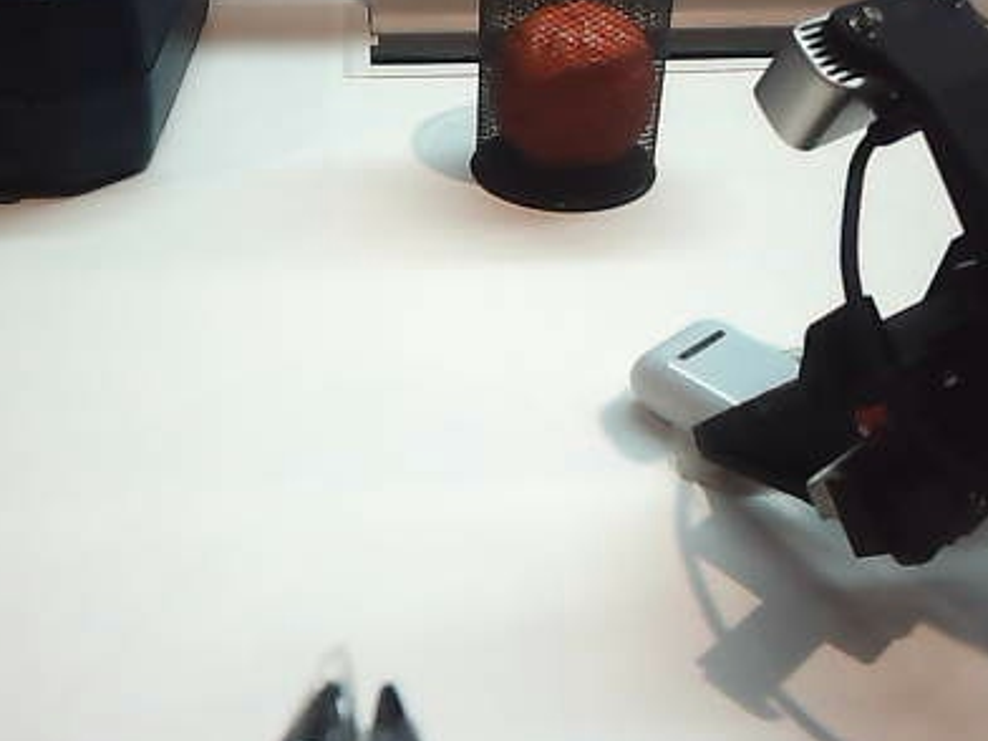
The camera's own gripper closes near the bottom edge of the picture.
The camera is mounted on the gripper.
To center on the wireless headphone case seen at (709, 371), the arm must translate right.
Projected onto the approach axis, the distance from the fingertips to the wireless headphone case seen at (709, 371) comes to 22.8 cm.
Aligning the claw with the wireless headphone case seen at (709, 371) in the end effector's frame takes 8.2 cm right and 11.7 cm down.
